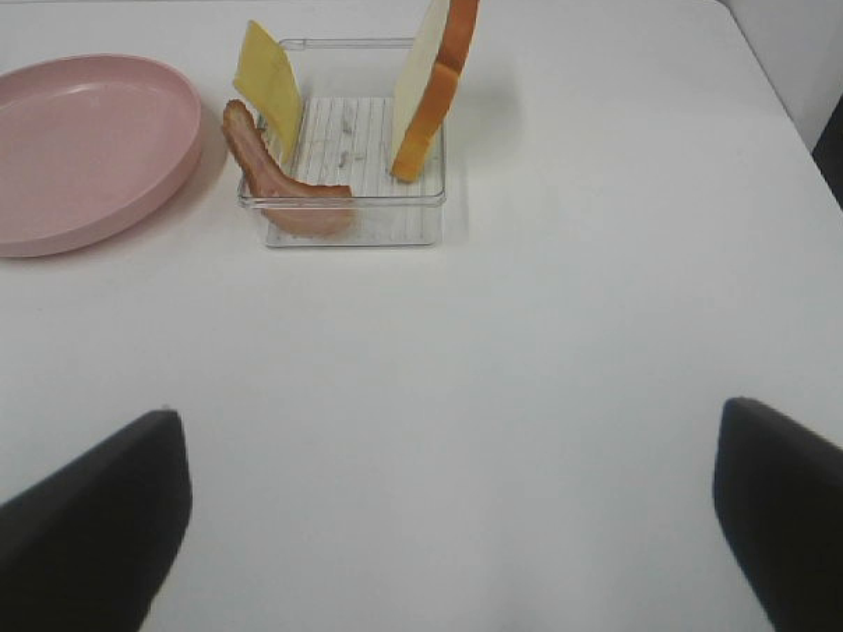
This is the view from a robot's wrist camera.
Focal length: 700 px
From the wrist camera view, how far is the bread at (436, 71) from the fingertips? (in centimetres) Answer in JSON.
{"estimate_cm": 36.0}
